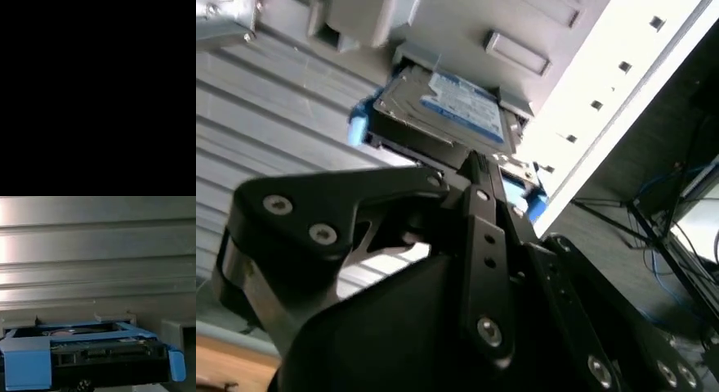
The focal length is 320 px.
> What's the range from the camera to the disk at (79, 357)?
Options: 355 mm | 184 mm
184 mm
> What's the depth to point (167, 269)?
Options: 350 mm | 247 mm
350 mm
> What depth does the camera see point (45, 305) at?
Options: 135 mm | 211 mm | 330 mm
330 mm
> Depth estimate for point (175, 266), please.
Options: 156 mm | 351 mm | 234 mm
351 mm
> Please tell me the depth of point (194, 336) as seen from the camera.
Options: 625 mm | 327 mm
327 mm
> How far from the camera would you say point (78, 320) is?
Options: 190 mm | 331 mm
331 mm
